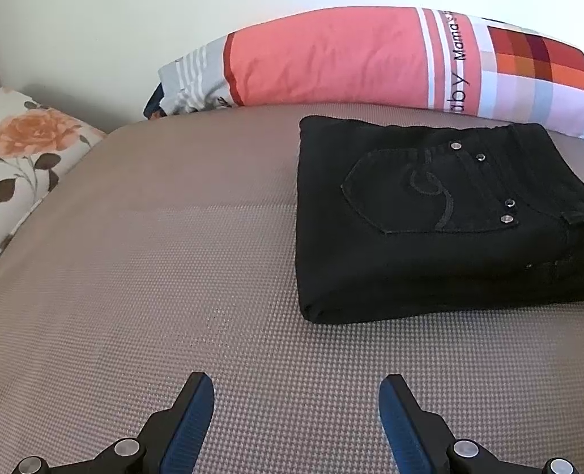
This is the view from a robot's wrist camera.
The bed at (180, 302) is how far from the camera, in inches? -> 9.7 inches.
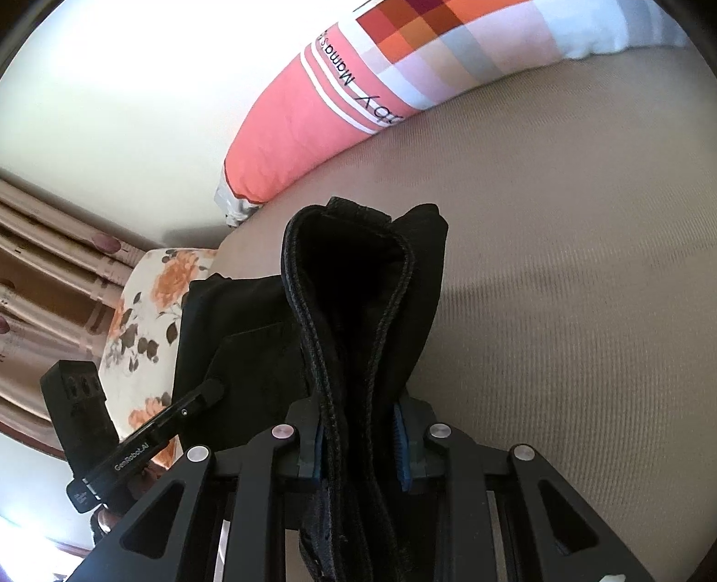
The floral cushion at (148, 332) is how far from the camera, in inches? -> 23.4 inches.
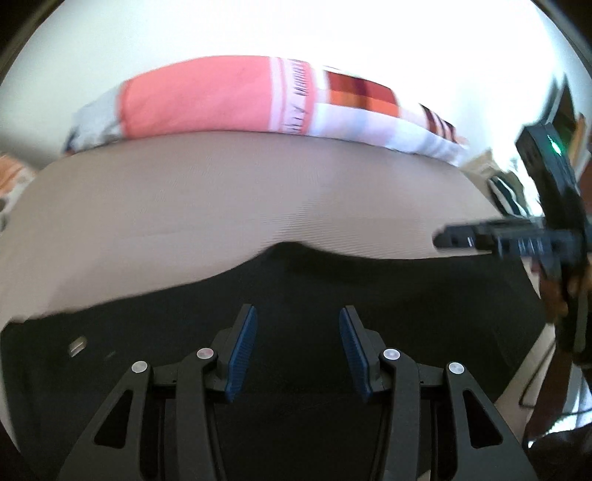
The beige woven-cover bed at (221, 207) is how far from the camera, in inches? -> 9.6 inches.
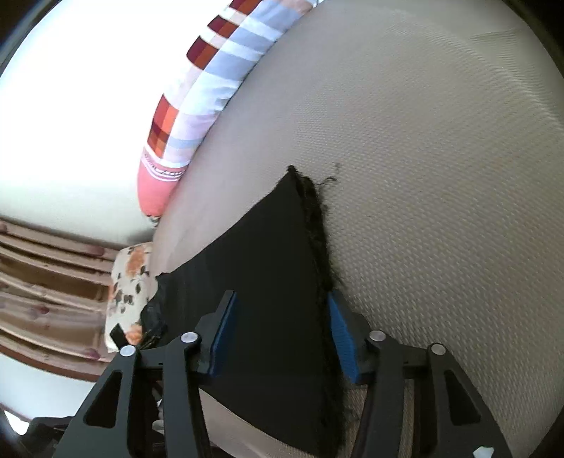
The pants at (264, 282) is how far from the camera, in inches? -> 6.9 inches.
